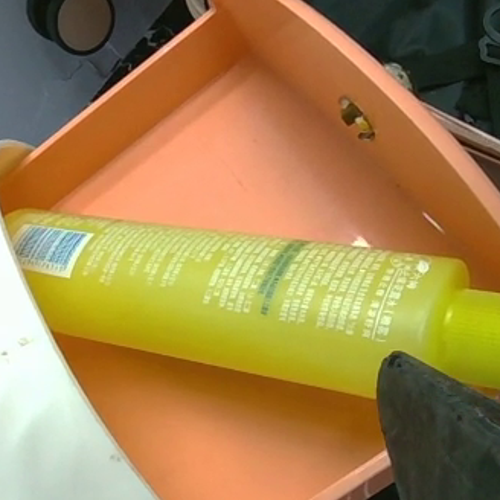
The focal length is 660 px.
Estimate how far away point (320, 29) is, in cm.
17.5
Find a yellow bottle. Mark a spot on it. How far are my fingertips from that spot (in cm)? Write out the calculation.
Where the fingertips would meet: at (180, 362), depth ≈ 14.9 cm
Yellow bottle: at (285, 308), depth ≈ 17.3 cm
Forward = object depth - fingertip depth = 17.3 - 14.9 = 2.4 cm
Right of the fingertips ≈ 2.7 cm
Down from the fingertips ≈ -1.1 cm
Total distance = √(forward² + right² + down²) = √(2.4² + 2.7² + (-1.1)²) = 3.8 cm
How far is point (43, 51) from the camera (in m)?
0.56
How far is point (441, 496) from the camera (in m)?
0.11
